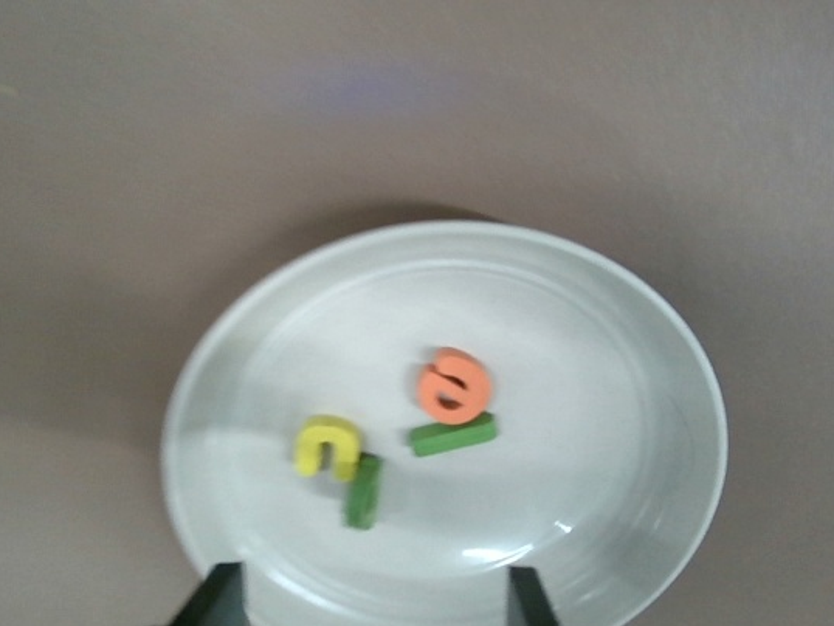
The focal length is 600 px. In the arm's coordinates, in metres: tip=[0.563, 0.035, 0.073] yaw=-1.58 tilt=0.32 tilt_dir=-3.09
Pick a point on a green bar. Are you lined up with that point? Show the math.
Green bar: at (454, 434)
Spot straight below the gripper: (384, 447)
Error right in the image: about 0.026 m
Error up in the image: about 0.008 m
Image right, in the arm's axes = (cos(yaw), sin(yaw)) = (cos(-1.58), sin(-1.58)) = (-0.009, -1.000)
Image up, in the arm's axes = (-sin(yaw), cos(yaw)) = (1.000, -0.009)
Move = error right * image right + error up * image up = 0.026 * (-0.009, -1.000) + 0.008 * (1.000, -0.009) = (0.008, -0.026) m
Goal = tip + move = (0.563, 0.035) + (0.008, -0.026) = (0.571, 0.009) m
Distance to move = sqrt(0.008^2 + (-0.026)^2) = 0.027 m
Lined up (within 0.02 m)? 0.027 >= 0.02, so no
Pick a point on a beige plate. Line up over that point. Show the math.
Beige plate: at (616, 357)
Spot straight below the gripper: (384, 447)
Error right in the image: about 0.083 m
Error up in the image: about 0.038 m
Image right, in the arm's axes = (cos(yaw), sin(yaw)) = (cos(-1.58), sin(-1.58)) = (-0.009, -1.000)
Image up, in the arm's axes = (-sin(yaw), cos(yaw)) = (1.000, -0.009)
Move = error right * image right + error up * image up = 0.083 * (-0.009, -1.000) + 0.038 * (1.000, -0.009) = (0.037, -0.083) m
Goal = tip + move = (0.563, 0.035) + (0.037, -0.083) = (0.600, -0.048) m
Distance to move = sqrt(0.037^2 + (-0.083)^2) = 0.091 m
Lined up to begin with (within 0.02 m)? 0.091 >= 0.02, so no
